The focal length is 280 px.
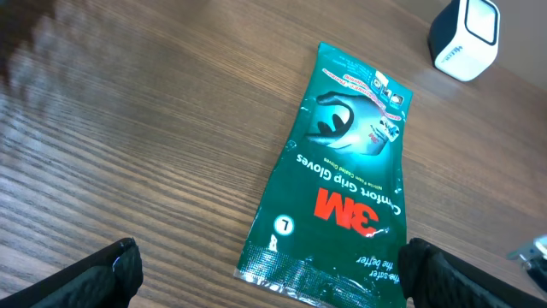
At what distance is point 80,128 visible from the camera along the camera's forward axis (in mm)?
205

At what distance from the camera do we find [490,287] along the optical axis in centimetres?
6.1

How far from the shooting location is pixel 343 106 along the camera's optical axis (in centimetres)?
30.5

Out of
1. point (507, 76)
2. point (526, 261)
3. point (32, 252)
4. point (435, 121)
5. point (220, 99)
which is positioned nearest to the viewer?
point (32, 252)

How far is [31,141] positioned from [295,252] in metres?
0.202

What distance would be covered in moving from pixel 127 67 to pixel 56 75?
52mm

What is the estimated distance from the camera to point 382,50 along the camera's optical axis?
438 mm

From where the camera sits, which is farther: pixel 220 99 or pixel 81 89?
pixel 220 99

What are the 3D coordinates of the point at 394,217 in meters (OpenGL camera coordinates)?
(0.111, -0.058, -0.255)

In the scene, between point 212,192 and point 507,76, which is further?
point 507,76

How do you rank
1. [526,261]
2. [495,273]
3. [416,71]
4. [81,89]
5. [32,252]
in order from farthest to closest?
1. [416,71]
2. [495,273]
3. [81,89]
4. [526,261]
5. [32,252]

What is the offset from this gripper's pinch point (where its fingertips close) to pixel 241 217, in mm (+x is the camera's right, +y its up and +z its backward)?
(-25, -16, -124)

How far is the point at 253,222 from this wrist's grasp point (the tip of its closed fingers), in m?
0.119

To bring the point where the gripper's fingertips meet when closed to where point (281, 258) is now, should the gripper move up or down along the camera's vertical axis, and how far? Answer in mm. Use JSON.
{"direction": "down", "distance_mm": 43}

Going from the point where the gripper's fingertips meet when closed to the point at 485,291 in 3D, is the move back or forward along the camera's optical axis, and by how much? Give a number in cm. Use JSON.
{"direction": "back", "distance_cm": 3.5}

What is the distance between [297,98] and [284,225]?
0.151 metres

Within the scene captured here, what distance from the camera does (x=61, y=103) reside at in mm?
208

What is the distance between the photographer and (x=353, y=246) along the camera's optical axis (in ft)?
0.739

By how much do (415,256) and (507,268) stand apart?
325mm

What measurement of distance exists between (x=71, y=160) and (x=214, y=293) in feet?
0.446

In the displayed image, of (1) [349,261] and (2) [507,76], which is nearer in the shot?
(1) [349,261]

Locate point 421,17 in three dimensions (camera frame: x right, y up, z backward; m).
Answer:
(0.304, 0.283, -0.567)

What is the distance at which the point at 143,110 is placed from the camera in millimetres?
231

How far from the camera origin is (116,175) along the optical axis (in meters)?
0.199

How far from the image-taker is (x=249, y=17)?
0.347m

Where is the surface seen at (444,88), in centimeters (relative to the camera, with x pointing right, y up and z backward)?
(28.4, 11.0, -45.9)

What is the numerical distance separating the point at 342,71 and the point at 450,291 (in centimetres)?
29.5
